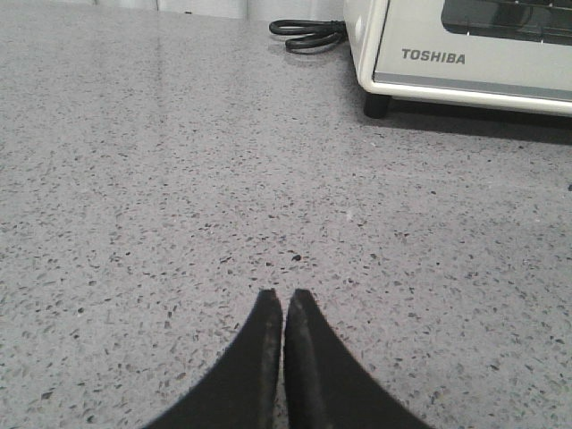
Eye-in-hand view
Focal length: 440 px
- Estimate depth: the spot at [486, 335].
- 16.7 centimeters
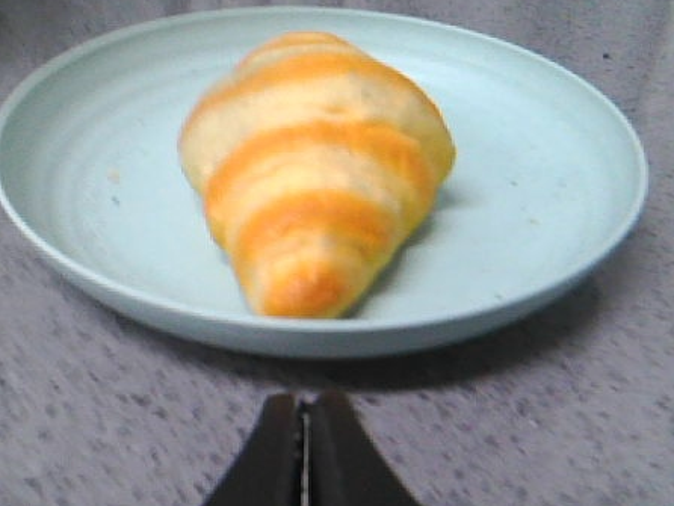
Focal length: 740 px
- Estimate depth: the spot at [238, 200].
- 20.0 centimeters
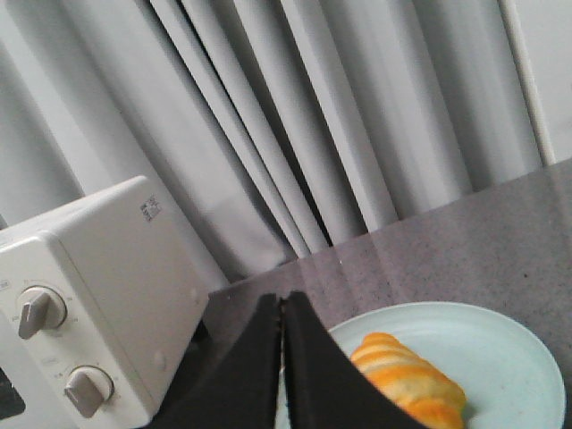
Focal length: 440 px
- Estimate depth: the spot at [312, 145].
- 62.3 centimeters
